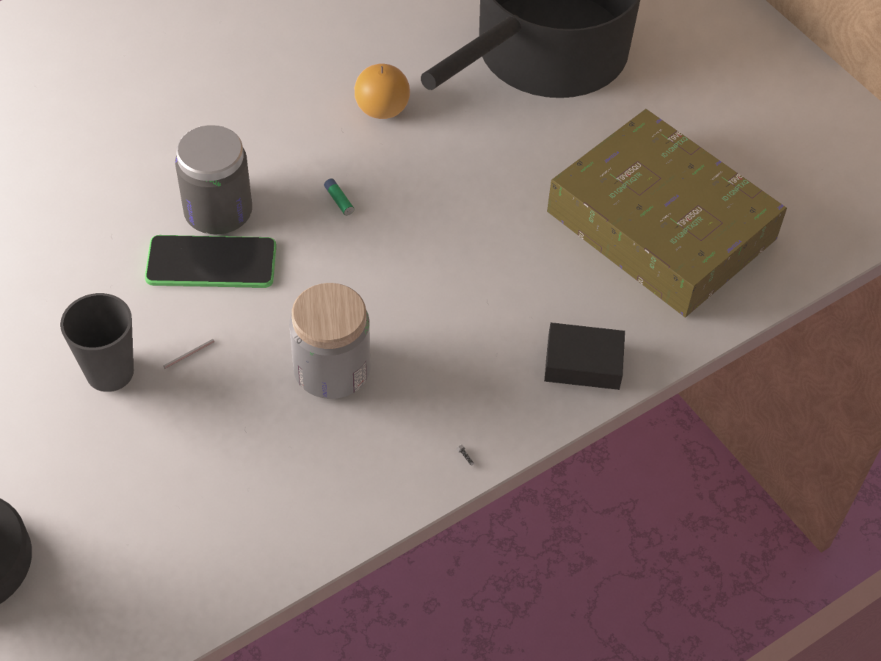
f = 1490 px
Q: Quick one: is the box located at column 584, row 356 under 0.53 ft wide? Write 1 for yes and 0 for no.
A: 1
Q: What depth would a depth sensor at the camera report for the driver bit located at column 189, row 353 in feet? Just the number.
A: 5.3
